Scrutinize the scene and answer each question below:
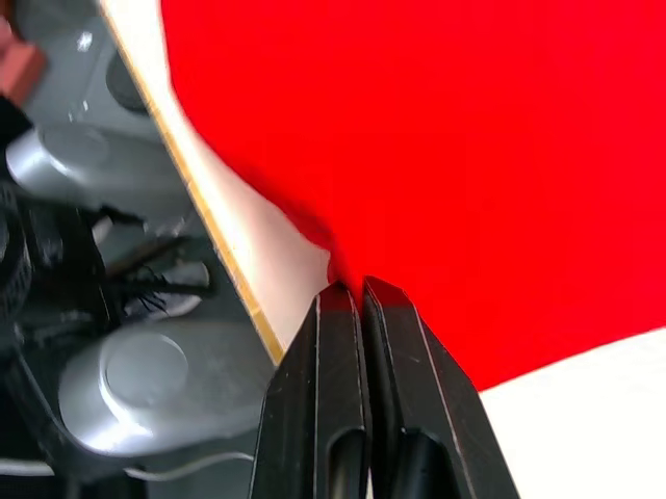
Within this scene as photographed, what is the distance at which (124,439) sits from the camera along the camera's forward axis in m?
0.261

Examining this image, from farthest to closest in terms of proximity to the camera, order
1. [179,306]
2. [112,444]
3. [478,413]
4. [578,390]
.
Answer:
[179,306] > [112,444] > [578,390] > [478,413]

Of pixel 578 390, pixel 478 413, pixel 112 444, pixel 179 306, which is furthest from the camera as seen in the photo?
pixel 179 306

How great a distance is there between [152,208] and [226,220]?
0.970 ft

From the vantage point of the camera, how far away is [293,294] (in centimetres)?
14.6

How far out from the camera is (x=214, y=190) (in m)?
0.169

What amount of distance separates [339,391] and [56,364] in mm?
290

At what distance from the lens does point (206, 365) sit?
305 millimetres

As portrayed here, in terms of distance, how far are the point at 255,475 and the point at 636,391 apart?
13.1 centimetres

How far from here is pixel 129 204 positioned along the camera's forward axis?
39.9 cm

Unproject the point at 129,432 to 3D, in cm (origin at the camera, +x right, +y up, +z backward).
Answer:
(-13.2, -12.1, -26.0)

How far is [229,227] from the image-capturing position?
16.1 cm

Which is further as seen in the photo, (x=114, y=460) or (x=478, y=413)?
(x=114, y=460)

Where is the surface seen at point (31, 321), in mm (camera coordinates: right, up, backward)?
(-197, -49, -263)

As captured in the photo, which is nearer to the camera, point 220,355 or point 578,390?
point 578,390

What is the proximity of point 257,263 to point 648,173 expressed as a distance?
0.153m

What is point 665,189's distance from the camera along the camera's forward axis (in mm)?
150

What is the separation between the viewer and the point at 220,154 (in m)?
0.170

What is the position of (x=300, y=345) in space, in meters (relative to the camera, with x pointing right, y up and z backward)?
(-0.006, -0.017, -0.069)

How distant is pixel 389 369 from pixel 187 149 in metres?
0.147

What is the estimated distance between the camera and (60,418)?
261 millimetres

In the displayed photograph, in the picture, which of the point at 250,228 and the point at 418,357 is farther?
the point at 250,228

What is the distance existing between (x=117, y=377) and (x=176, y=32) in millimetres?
213
